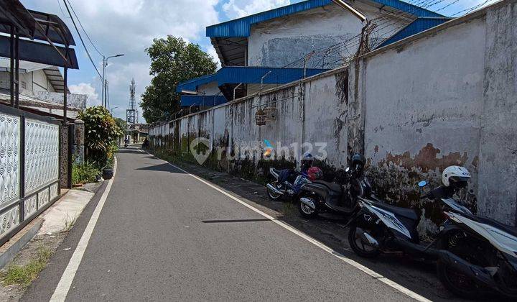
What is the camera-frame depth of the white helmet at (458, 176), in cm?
480.5
